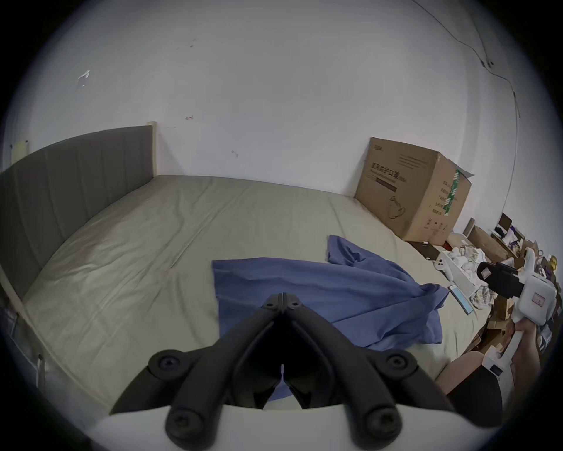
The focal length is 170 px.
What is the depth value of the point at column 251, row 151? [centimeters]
About 100.1 centimeters from the camera.
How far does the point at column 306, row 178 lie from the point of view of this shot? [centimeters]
About 113.7 centimeters from the camera.
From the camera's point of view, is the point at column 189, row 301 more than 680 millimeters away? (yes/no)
No
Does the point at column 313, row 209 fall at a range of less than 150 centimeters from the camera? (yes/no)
Yes
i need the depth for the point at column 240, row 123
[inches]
35.2 inches or so.
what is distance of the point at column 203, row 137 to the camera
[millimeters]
902 millimeters from the camera.
